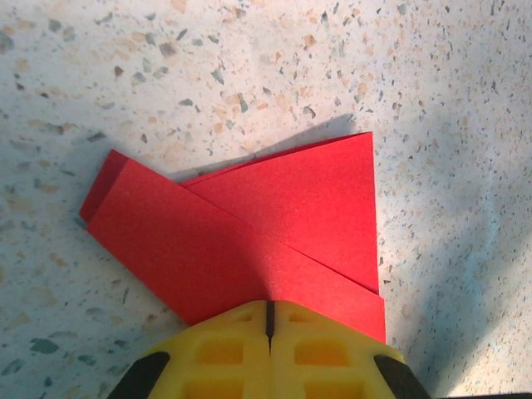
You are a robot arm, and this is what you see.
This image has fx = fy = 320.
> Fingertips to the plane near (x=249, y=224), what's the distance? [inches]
1
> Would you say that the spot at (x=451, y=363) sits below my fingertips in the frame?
yes
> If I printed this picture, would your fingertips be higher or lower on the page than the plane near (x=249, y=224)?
lower
